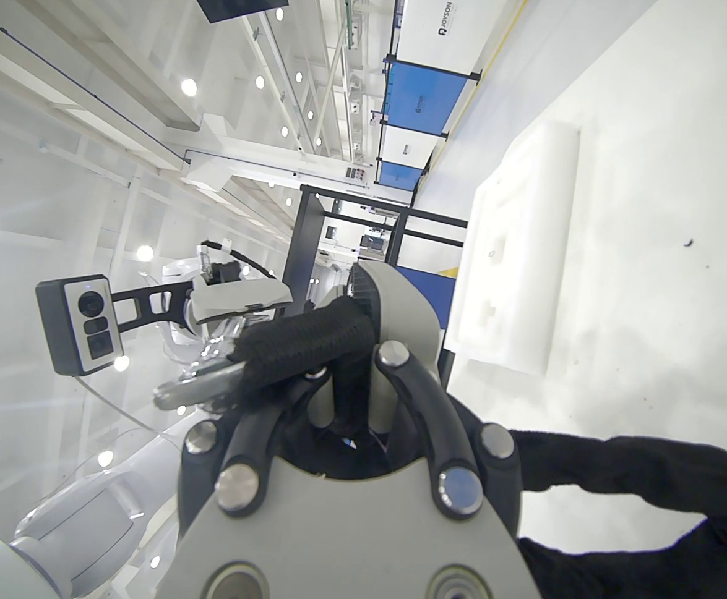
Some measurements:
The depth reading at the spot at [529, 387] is 0.34 m.
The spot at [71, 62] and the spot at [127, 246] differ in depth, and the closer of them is the spot at [71, 62].
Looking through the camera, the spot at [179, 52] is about 3.38 m away.
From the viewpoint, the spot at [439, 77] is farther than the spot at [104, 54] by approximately 0.84 m.
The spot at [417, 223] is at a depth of 4.58 m.
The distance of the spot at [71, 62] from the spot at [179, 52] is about 1.33 m.
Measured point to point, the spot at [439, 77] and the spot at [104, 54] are 3.60 m apart.
